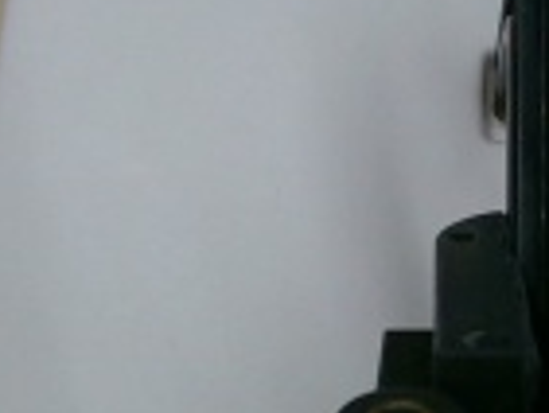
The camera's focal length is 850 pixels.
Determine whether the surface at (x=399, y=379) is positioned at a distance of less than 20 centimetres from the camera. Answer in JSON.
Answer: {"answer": true}
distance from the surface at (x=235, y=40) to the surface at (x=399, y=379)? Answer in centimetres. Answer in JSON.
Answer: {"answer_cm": 7.7}
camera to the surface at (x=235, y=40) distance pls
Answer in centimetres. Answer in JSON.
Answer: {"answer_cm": 14.4}
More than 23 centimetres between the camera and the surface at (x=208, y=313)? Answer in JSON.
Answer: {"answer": false}
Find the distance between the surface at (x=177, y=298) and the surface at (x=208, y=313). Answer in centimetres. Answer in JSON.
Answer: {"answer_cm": 0.5}
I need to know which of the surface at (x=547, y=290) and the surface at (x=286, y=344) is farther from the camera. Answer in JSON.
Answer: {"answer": "surface at (x=286, y=344)"}
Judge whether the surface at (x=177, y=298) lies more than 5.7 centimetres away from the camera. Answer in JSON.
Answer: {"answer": true}
